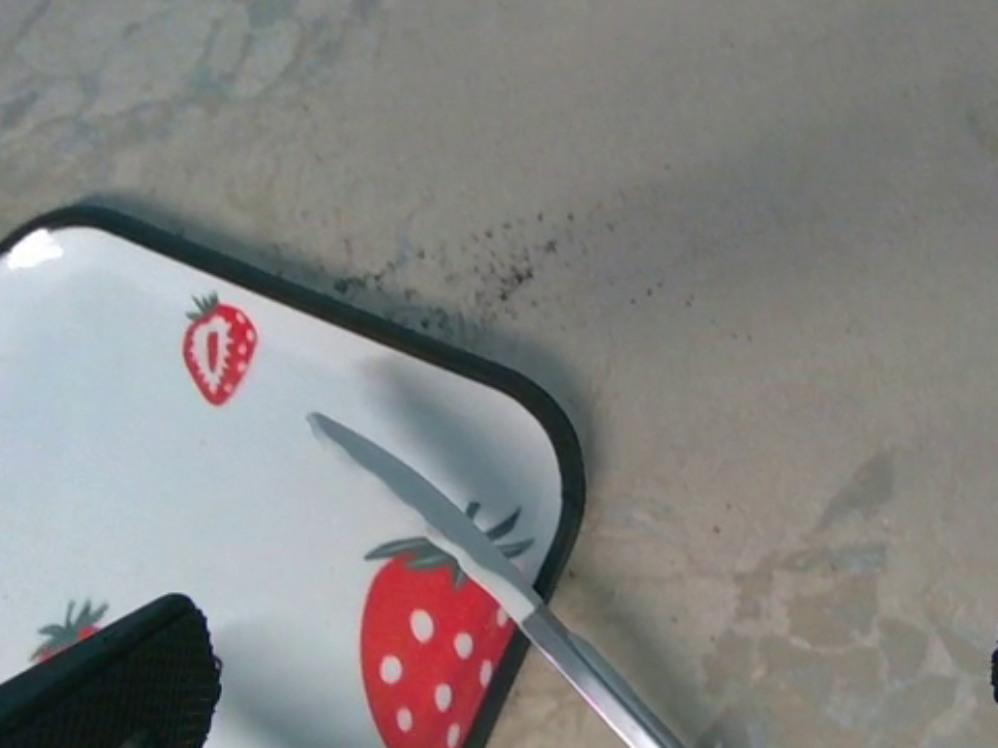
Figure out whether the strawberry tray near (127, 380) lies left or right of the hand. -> Left
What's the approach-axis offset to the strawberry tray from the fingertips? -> ~19.8 cm
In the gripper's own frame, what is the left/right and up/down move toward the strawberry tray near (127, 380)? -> 18.2 cm to the left / 7.7 cm down
